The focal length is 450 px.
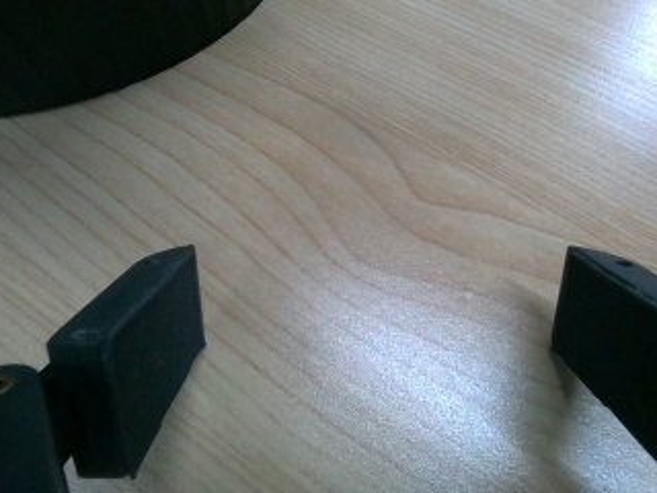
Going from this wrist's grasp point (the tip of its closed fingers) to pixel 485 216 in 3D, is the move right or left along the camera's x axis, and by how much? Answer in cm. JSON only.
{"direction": "right", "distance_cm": 3.0}

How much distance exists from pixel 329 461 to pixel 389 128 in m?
0.091

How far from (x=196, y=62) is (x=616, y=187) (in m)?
0.133

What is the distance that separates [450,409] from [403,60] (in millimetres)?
108

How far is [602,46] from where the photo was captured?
147 millimetres

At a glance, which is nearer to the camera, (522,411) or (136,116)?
(522,411)

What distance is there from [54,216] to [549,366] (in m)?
0.130

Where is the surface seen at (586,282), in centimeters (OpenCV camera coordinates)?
(4.6, 0.6, 7.9)

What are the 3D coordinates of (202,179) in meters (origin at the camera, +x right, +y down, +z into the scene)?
(-0.035, -0.019, 0.125)

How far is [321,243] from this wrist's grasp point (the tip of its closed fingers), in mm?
15

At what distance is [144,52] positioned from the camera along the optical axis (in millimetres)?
135

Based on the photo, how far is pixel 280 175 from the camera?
0.125 metres

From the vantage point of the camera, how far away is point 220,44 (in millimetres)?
151

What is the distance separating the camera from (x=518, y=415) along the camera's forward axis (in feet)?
0.311

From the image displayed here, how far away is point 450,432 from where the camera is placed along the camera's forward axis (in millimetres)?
94

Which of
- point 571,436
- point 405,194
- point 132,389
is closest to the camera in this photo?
point 132,389

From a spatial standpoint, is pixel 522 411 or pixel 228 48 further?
pixel 228 48

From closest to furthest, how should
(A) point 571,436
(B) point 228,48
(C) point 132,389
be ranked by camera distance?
(C) point 132,389, (A) point 571,436, (B) point 228,48

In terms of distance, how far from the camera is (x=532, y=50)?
146 millimetres

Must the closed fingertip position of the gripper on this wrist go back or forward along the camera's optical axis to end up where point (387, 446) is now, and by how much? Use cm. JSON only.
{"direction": "back", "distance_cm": 1.9}

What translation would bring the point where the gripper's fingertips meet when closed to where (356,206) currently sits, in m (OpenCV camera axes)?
(-0.004, -0.017, 0.008)

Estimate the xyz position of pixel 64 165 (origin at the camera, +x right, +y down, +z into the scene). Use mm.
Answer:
(-76, -23, 129)

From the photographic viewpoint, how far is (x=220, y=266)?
0.113 m

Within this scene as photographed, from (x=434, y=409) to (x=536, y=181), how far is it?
0.069 metres

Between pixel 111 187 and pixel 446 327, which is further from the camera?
pixel 111 187

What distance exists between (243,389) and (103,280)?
0.046 m

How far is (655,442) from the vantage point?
6.6 cm
